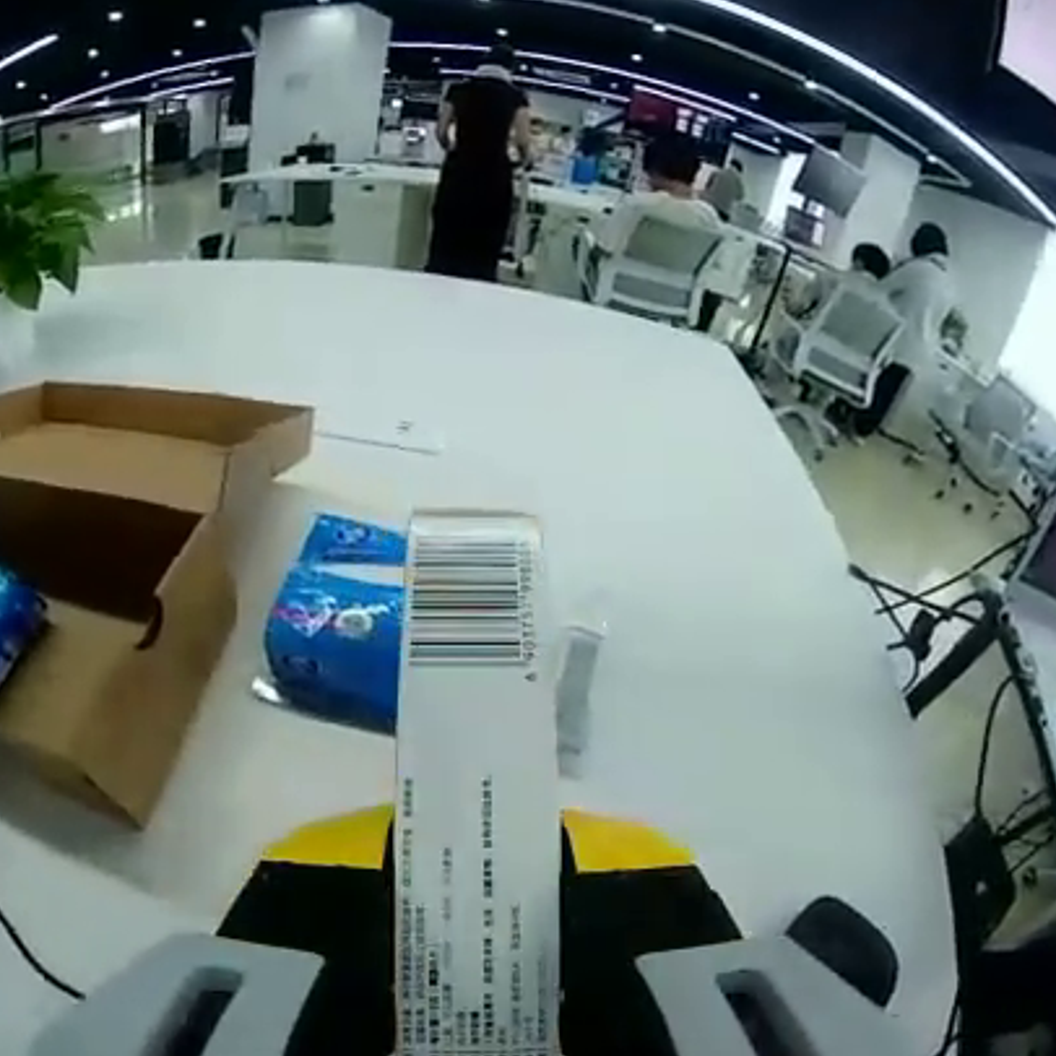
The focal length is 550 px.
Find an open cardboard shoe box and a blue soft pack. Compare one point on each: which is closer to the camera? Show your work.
Open cardboard shoe box: pixel (81, 583), depth ~ 31.8 cm
Blue soft pack: pixel (342, 641), depth ~ 26.9 cm
Depths: 26.9 < 31.8
Answer: blue soft pack
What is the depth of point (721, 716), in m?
0.33
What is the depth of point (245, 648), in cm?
31.8
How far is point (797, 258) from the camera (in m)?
2.60
